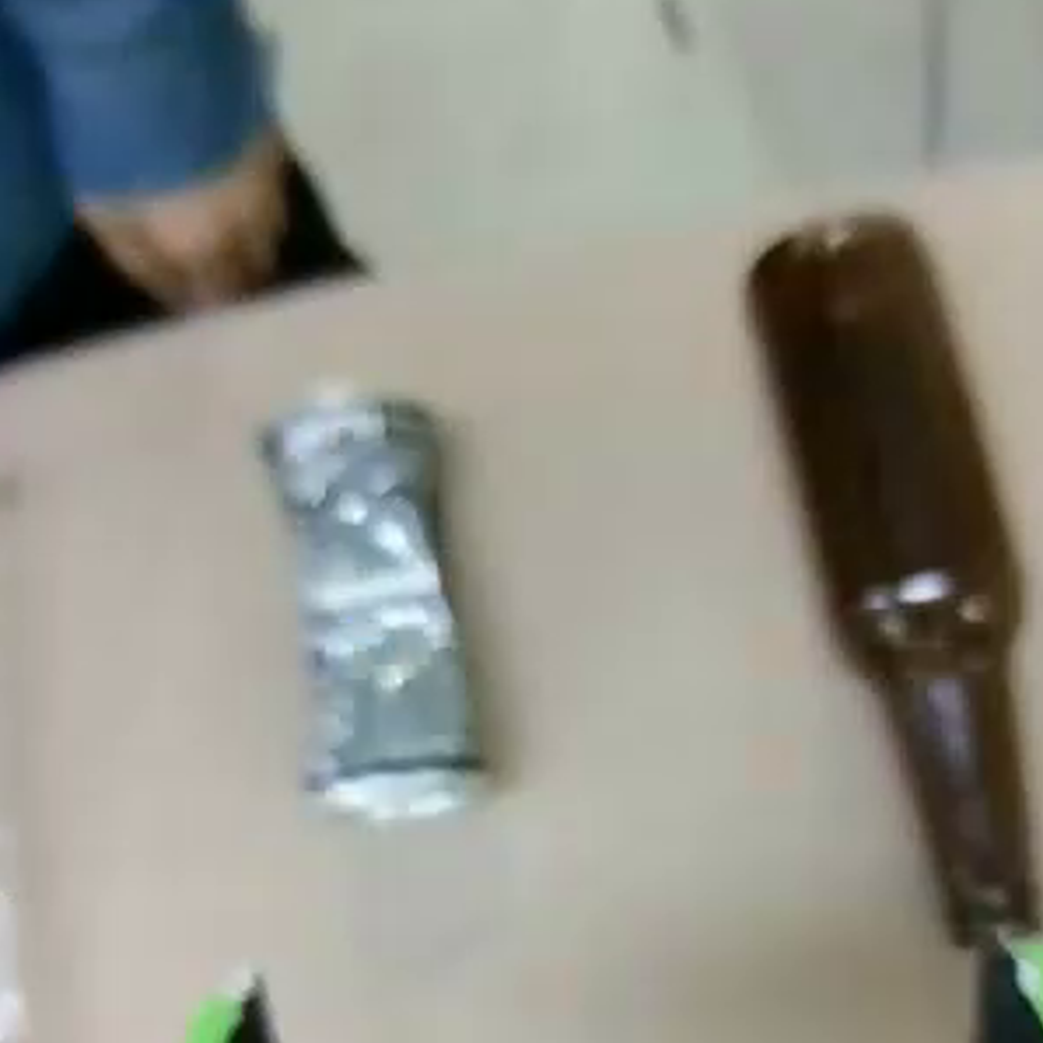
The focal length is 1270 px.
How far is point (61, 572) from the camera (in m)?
0.417
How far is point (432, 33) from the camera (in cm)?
135.5
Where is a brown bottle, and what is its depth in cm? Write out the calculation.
Pixel: (869, 383)
Endpoints: (832, 600), (1011, 551)
Span in pixels = sqrt((1011 - 832)^2 + (600 - 551)^2) = 186 px
Physical span: about 5.0 cm
Distance = focal length * physical span / span in pixels = 1270 * 5.0 / 186 = 34.1 cm
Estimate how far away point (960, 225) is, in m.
0.374
